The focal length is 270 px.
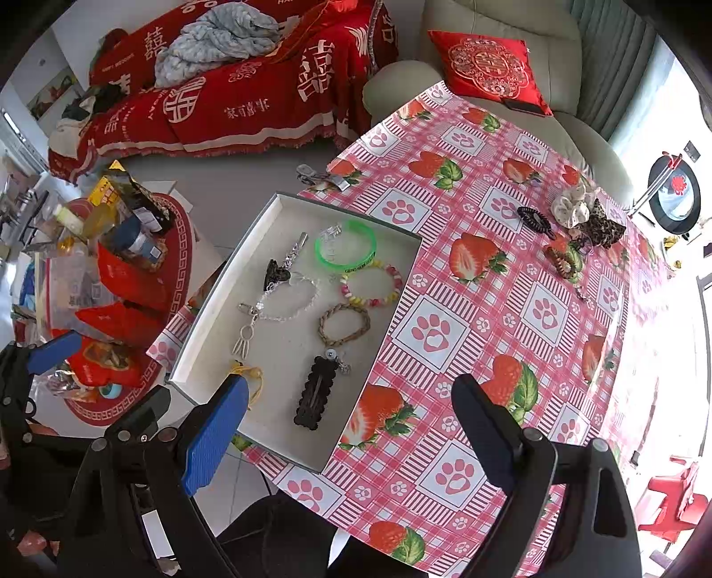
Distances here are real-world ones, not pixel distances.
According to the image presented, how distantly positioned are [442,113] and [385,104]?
9.56 inches

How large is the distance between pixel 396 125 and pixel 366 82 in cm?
40.6

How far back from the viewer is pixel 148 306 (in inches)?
19.38

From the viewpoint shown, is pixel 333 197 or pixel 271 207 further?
pixel 333 197

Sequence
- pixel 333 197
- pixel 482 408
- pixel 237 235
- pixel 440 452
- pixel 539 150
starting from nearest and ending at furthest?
pixel 482 408 → pixel 440 452 → pixel 333 197 → pixel 539 150 → pixel 237 235

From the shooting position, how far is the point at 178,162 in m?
1.215

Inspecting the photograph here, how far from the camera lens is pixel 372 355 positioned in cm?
30.1

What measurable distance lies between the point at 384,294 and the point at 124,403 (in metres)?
0.666

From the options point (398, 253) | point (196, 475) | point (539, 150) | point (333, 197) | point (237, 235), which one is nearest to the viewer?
point (196, 475)

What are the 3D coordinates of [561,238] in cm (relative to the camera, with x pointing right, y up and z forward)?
(35.8, 11.0, 34.7)

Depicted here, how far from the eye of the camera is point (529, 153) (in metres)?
0.419

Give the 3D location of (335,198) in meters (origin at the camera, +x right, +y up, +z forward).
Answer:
(-0.020, 0.156, 0.389)

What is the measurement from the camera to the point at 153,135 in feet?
3.233

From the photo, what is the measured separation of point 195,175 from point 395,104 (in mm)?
1099

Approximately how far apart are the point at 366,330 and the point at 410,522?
24.1cm

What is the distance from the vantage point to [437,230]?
0.358 m

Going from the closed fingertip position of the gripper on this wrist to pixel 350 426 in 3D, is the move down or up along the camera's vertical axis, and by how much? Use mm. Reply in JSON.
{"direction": "down", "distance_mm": 100}

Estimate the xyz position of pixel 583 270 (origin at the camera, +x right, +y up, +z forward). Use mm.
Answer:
(388, 55, 326)

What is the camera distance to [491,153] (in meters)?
0.417

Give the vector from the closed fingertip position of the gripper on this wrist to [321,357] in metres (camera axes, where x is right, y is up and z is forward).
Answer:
(-0.032, -0.024, 0.174)

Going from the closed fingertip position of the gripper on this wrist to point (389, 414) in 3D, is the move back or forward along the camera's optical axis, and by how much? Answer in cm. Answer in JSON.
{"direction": "forward", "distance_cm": 15.4}

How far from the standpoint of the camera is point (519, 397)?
10.85 inches

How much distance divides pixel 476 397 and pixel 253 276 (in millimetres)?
313

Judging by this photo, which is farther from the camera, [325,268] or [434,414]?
[325,268]

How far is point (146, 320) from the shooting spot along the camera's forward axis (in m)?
0.463

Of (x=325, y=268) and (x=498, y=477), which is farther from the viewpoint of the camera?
(x=325, y=268)

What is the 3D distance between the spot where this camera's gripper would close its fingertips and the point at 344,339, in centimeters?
17.5
